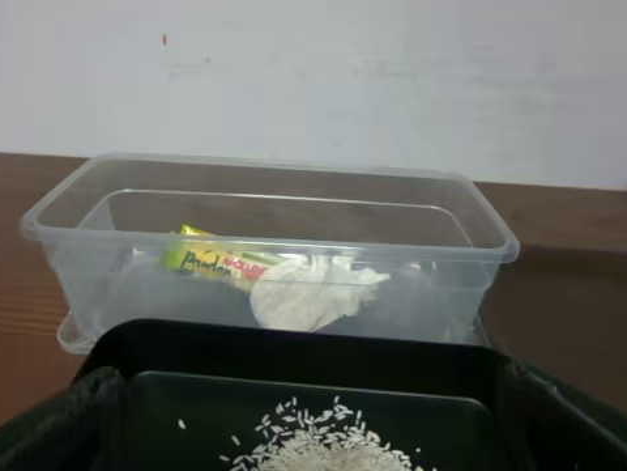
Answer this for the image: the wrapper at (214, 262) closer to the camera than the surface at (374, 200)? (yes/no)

Yes.

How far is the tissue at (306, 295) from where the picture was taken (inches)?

Maybe 11.0 inches.

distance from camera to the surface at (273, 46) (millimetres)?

Estimated at 524 millimetres.

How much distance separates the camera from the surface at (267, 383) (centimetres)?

About 29.0 centimetres from the camera.

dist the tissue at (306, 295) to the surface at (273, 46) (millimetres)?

369 millimetres

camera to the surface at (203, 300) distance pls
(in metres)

I'd estimate 0.279 metres.

